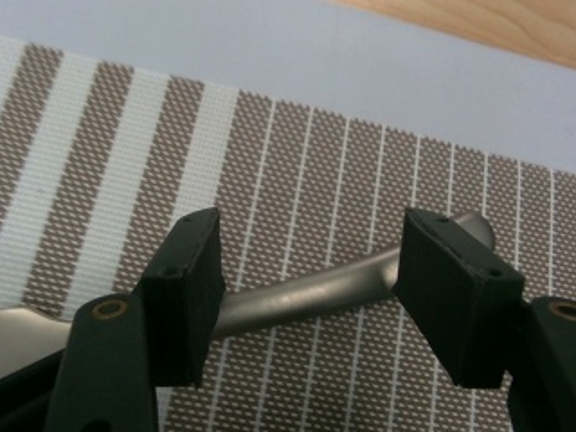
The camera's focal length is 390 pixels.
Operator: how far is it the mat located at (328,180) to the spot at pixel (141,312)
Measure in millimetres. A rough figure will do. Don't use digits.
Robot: seventy-nine millimetres
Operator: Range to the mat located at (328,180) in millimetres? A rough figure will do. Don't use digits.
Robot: one hundred twenty-eight millimetres
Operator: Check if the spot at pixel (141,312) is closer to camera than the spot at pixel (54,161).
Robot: yes
